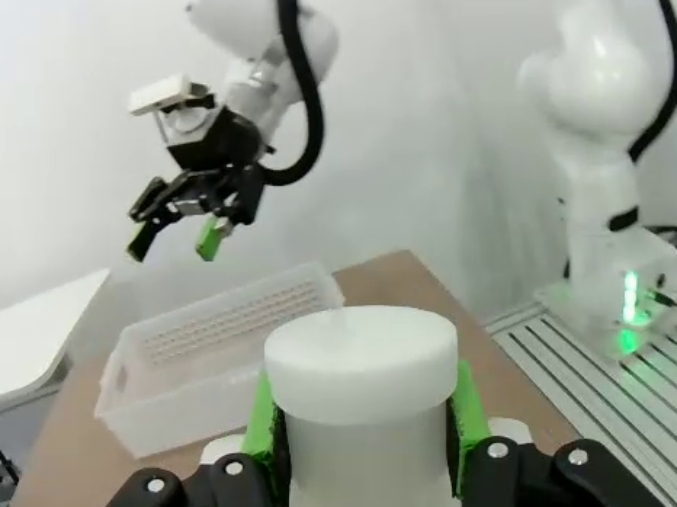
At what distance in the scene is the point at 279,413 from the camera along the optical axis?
0.436ft

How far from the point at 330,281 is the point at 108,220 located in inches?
39.13

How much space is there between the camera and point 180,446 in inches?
20.69

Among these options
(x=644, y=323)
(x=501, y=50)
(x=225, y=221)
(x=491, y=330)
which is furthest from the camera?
(x=501, y=50)

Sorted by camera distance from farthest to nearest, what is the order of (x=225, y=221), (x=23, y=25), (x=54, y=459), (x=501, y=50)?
(x=501, y=50)
(x=23, y=25)
(x=54, y=459)
(x=225, y=221)

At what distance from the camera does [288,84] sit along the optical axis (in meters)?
0.580

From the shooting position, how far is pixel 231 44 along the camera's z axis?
54.1 cm

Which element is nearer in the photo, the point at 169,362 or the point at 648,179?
the point at 169,362

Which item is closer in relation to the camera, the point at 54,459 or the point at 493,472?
the point at 493,472

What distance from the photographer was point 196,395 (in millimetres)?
503

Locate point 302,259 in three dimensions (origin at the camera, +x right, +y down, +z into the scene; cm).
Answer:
(-10.4, 1.7, 153.1)

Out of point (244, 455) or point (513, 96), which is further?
point (513, 96)

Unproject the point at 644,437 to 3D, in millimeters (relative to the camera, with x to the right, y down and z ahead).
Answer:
(342, 207, 496)

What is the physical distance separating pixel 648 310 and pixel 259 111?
59.0 centimetres

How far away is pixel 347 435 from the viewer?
0.408 ft

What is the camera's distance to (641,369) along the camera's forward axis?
60.1cm

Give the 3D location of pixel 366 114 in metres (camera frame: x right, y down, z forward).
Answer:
(0.079, -0.393, 1.446)

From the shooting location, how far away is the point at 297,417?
0.422 ft

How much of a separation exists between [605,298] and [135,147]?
1.192m

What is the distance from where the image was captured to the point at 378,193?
4.994ft

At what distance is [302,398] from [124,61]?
4.523ft

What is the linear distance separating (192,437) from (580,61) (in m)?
0.613

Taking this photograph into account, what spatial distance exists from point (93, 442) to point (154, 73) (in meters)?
1.028
